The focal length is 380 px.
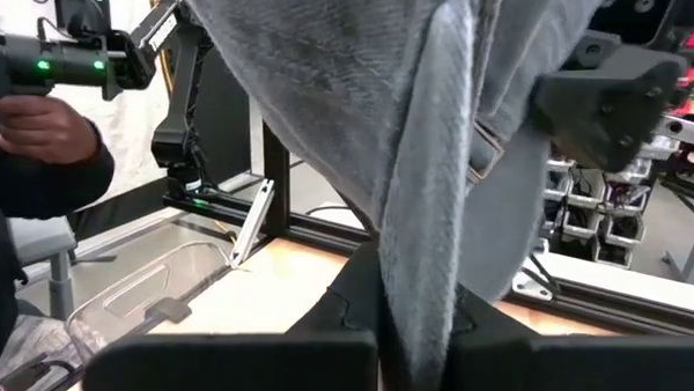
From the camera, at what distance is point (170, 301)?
0.497 metres

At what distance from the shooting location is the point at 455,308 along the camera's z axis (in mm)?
67

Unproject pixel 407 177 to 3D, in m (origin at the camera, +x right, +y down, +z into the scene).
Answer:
(0.011, -0.003, 0.069)

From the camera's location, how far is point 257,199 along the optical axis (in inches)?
24.84

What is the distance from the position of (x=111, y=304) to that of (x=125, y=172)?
2.181 m

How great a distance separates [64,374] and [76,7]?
0.375 m

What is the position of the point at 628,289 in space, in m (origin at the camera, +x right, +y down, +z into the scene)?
(0.428, 0.143, 0.561)

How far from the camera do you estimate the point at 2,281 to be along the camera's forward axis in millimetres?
551

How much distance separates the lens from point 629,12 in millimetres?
199

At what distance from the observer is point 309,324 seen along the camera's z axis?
0.200 ft

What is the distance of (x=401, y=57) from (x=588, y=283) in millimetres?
639

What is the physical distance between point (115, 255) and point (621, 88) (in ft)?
7.922

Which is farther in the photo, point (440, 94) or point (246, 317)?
point (246, 317)

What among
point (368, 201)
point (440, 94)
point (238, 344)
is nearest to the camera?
point (238, 344)

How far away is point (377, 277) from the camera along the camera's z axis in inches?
3.17

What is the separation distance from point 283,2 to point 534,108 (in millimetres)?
133

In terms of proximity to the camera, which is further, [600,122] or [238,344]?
[600,122]

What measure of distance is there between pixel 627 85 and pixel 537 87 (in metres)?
0.050

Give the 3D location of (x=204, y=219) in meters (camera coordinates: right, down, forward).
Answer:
(-0.282, 0.047, 0.733)

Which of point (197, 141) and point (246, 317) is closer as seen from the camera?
point (246, 317)

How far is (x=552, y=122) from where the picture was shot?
172 mm

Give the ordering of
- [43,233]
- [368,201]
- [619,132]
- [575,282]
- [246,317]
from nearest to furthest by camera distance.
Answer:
[368,201], [619,132], [246,317], [575,282], [43,233]

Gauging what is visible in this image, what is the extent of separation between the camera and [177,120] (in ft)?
2.294
